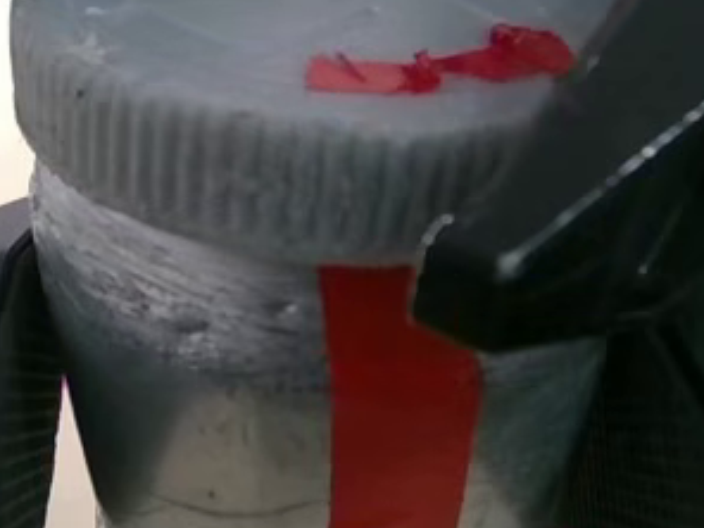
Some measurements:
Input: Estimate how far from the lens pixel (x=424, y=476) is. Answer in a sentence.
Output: In camera coordinates, pixel (x=424, y=476) has a depth of 7.1 cm.
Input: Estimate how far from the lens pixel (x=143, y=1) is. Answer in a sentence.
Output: In camera coordinates, pixel (x=143, y=1) has a depth of 6.5 cm.
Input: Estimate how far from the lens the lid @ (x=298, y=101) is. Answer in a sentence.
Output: In camera coordinates, the lid @ (x=298, y=101) has a depth of 5.6 cm.
